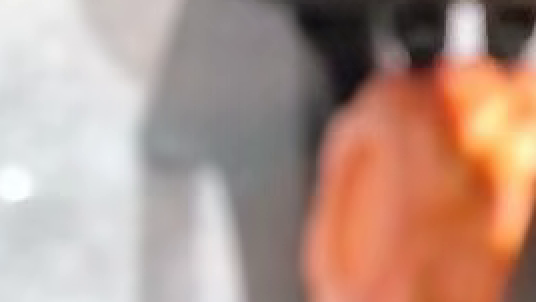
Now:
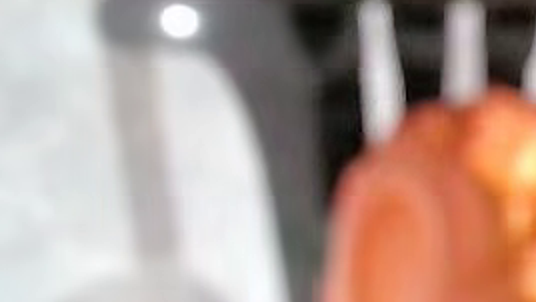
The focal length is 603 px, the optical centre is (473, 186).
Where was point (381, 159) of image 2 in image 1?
moved
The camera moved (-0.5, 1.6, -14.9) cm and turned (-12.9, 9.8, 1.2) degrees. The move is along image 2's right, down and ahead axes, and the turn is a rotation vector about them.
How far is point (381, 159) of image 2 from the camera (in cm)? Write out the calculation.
In image 1: it moved, so can't triangulate
Estimated depth ≈ 12.4 cm
